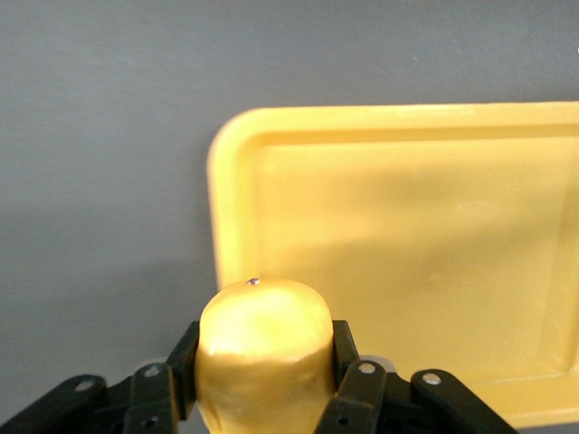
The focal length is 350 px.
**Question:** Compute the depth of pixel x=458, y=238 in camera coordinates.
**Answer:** 0.273 meters

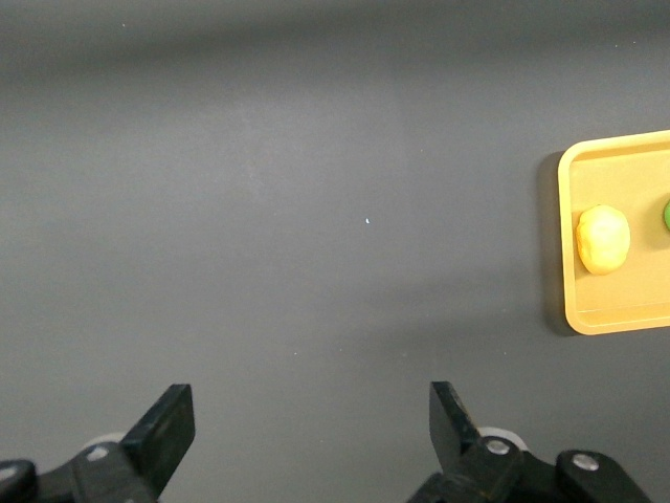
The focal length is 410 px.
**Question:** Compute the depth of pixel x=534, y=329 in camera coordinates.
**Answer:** 0.592 meters

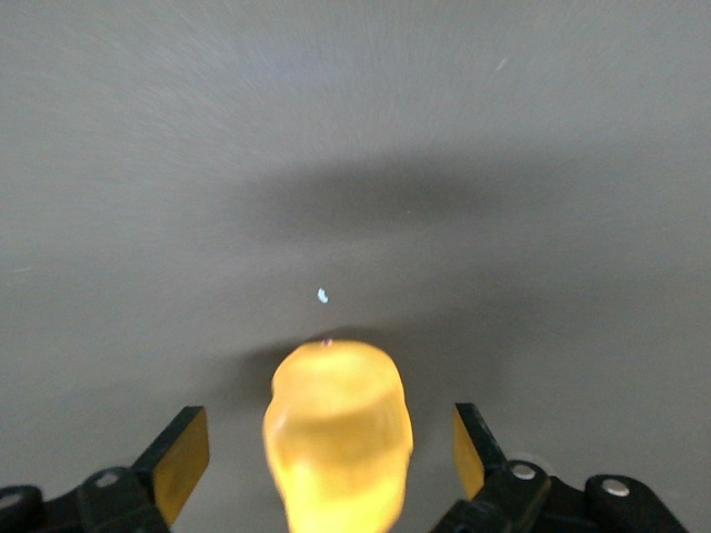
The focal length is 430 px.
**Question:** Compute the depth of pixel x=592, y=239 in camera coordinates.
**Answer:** 0.197 meters

